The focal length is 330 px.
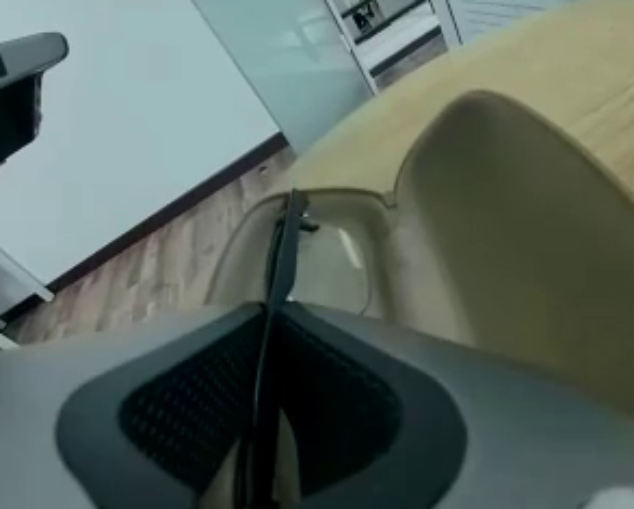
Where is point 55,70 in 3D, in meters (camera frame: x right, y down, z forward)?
(-1.268, -0.801, 1.086)

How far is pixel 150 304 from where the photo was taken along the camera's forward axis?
4.848 feet

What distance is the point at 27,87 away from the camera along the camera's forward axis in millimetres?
186

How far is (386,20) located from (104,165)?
5.878ft

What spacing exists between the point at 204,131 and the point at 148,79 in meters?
0.39

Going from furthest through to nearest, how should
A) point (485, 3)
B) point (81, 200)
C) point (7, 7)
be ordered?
point (81, 200) > point (7, 7) > point (485, 3)

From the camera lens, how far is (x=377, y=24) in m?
1.53

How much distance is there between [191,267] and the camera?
1490 millimetres

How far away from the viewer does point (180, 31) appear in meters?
1.16

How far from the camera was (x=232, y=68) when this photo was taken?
52.86 inches

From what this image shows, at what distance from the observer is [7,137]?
0.20 m

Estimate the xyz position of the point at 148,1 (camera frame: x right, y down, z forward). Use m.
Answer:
(-0.749, -1.084, 1.018)

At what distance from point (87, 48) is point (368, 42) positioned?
1.54m

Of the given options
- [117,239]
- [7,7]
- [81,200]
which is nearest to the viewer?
[7,7]

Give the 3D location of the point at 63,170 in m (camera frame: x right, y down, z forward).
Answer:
(-1.391, -0.378, 1.442)

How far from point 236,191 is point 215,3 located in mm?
1123

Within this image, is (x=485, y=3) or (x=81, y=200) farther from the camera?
(x=81, y=200)

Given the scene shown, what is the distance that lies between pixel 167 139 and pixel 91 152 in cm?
43.6

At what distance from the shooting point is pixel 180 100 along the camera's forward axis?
1.38 m

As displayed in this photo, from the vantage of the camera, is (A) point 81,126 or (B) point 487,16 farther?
(A) point 81,126

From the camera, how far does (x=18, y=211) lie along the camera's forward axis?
1521 mm

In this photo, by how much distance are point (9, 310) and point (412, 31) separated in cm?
349.7
